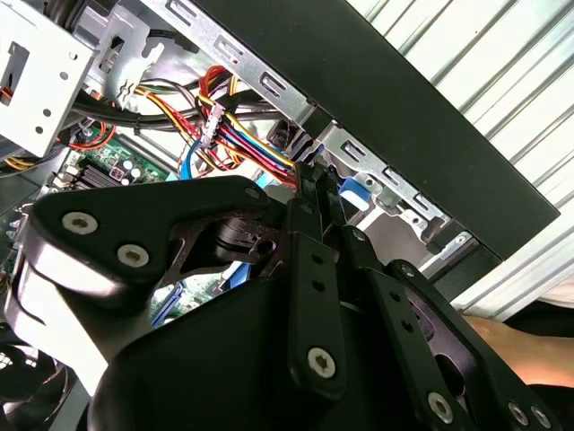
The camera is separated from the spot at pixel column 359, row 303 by 0.099m.
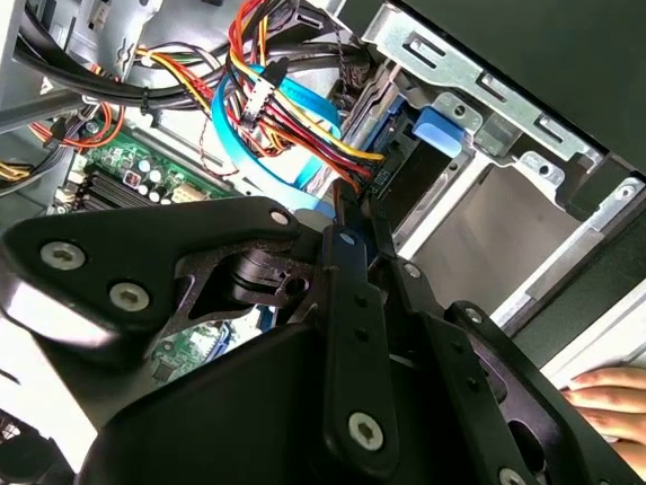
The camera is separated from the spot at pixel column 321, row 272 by 0.105m.
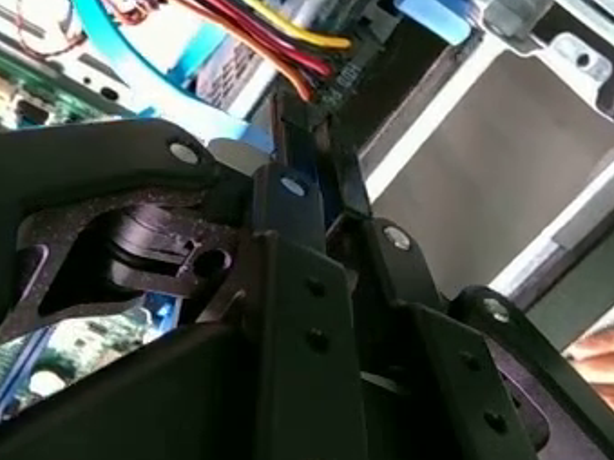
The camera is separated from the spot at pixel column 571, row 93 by 0.222m.
